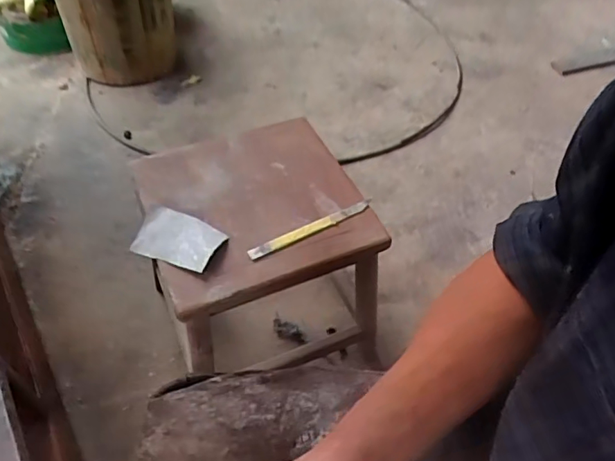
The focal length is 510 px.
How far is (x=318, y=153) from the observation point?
0.75 meters

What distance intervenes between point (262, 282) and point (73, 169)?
0.87 m

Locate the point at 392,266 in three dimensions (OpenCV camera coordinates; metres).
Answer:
(0.168, 0.070, 1.008)

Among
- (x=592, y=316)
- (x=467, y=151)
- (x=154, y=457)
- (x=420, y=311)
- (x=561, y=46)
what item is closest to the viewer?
(x=592, y=316)

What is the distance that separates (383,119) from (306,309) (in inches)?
23.13

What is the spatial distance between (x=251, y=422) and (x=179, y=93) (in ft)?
3.96

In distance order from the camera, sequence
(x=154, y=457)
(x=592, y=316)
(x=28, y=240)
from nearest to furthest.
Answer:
1. (x=592, y=316)
2. (x=154, y=457)
3. (x=28, y=240)

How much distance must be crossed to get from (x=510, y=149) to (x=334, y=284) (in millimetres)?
603

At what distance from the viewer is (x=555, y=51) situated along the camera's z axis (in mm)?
1525

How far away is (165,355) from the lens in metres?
0.88

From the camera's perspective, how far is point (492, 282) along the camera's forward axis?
400 millimetres

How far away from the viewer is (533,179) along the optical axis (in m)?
1.15

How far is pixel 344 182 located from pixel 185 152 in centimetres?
23.9

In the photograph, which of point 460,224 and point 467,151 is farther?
point 467,151

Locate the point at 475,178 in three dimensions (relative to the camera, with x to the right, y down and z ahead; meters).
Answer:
(0.383, -0.119, 1.163)

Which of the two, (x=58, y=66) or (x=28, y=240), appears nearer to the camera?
(x=28, y=240)

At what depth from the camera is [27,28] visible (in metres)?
1.76

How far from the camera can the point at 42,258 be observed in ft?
3.39

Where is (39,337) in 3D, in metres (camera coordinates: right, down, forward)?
(-0.469, 0.187, 0.893)

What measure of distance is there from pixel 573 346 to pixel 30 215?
1.18m

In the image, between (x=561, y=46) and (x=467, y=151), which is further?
(x=561, y=46)

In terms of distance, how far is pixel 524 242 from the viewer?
1.280ft

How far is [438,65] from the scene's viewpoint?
54.30 inches
